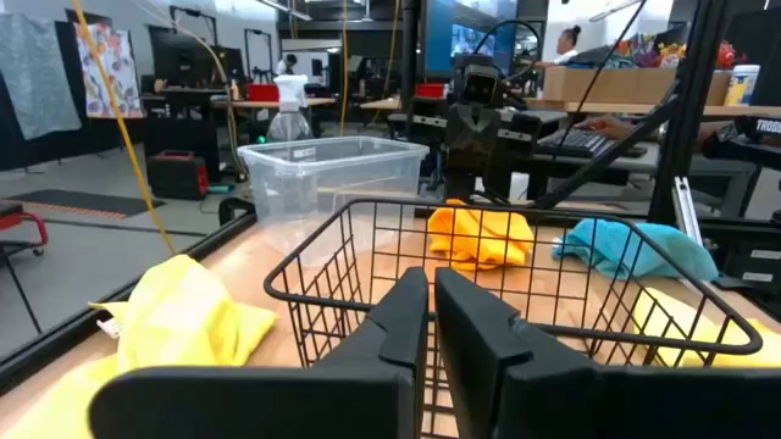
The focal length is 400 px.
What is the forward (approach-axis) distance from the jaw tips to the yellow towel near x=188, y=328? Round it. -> I'd say 8 inches.
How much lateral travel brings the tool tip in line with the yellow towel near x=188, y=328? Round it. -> I'd say 8 inches to the left.
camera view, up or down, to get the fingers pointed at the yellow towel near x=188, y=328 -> Move the hand down.
